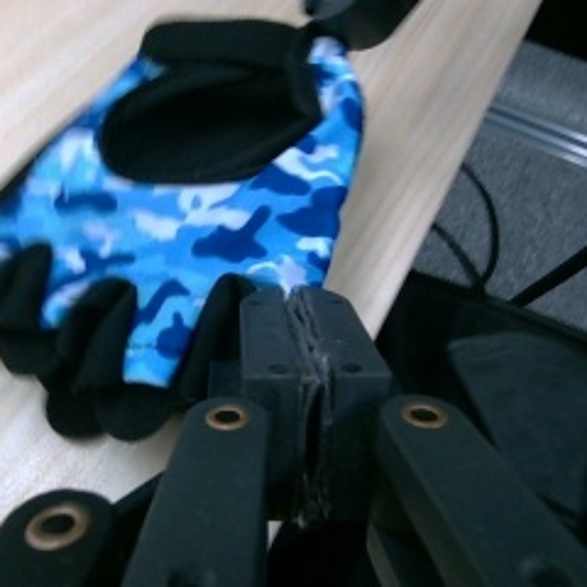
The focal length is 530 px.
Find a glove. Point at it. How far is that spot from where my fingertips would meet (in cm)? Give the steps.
Where the fingertips would meet: at (294, 328), depth ≈ 11.4 cm
Glove: at (182, 189), depth ≈ 12.1 cm
Forward = object depth − fingertip depth = 12.1 − 11.4 = 0.7 cm
Right of the fingertips ≈ -2.5 cm
Down from the fingertips ≈ -3.1 cm
Distance = √(forward² + right² + down²) = √(0.7² + (-2.5)² + (-3.1)²) = 4.0 cm
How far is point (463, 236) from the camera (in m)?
0.95
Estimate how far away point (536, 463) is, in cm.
20.5
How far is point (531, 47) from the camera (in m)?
1.24
